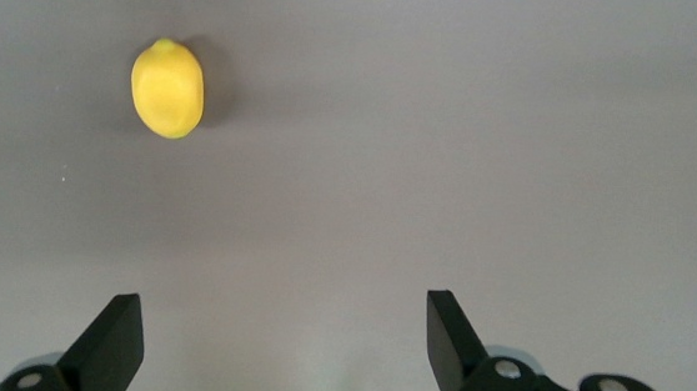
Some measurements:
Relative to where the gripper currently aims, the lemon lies 4.5 inches left and 2.9 inches up.
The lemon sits 16.3 inches from the camera.
